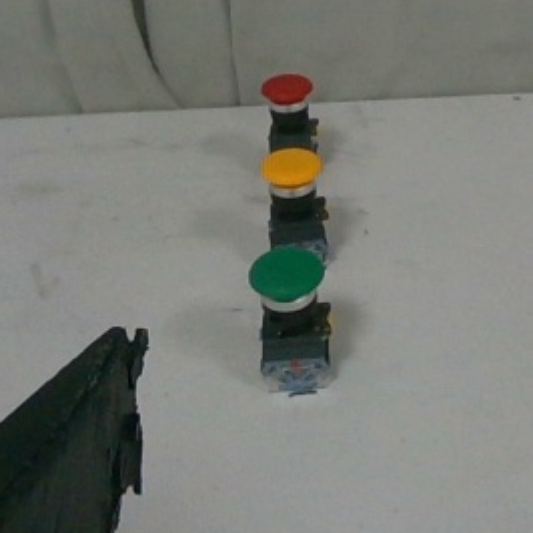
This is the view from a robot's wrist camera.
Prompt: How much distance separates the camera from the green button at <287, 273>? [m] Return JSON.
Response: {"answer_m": 0.413}

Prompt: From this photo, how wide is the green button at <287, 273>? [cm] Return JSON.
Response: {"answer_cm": 3.8}

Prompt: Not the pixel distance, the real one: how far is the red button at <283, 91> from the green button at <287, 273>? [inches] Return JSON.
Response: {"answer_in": 8.0}

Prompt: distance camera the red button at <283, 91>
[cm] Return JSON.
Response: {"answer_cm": 58.5}

